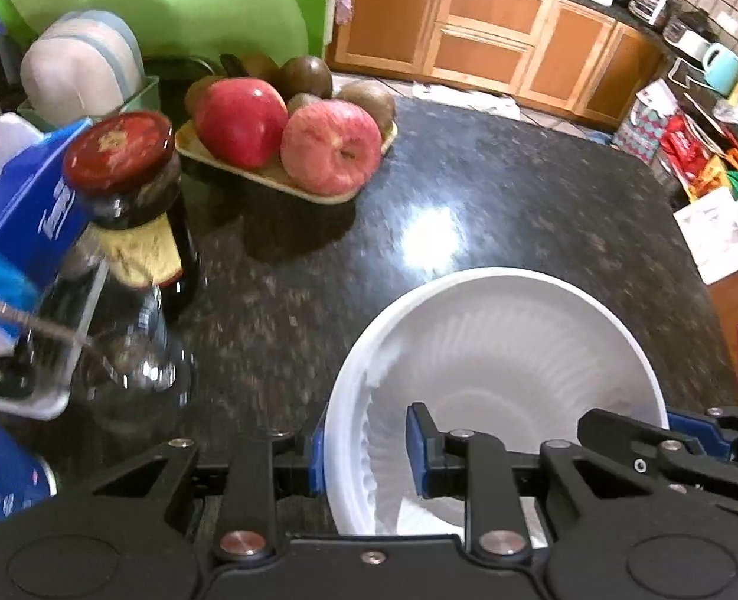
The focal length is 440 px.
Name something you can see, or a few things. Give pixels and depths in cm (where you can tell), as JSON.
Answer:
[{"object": "blue packet", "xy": [10, 227], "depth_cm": 19.6}, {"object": "red-lidded dark jar", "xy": [134, 192], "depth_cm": 20.3}, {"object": "dark granite counter", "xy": [489, 209], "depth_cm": 40.2}, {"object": "glass jar", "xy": [134, 339]}, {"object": "white ribbed bowl", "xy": [495, 357], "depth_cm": 17.3}]

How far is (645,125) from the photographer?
1.937 meters

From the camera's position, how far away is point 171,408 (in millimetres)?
251

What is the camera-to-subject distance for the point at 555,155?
1.574ft

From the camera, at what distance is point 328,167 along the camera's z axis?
323 mm

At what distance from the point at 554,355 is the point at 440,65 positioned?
8.346 ft

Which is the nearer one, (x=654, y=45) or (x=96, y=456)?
(x=96, y=456)

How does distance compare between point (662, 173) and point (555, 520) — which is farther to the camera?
point (662, 173)

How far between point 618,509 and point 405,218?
13.20 inches

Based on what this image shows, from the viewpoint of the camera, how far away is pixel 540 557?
55mm

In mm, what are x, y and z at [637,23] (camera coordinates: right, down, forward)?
(1493, -1564, 1761)

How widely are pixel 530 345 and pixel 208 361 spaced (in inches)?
8.21

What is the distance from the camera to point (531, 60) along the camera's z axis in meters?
2.177

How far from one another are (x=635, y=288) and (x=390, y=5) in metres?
2.232

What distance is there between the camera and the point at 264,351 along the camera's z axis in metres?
0.293

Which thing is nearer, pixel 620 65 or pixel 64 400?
pixel 64 400

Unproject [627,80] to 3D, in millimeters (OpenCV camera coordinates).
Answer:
(1590, -1379, 2138)

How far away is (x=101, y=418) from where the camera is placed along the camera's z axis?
0.232 meters
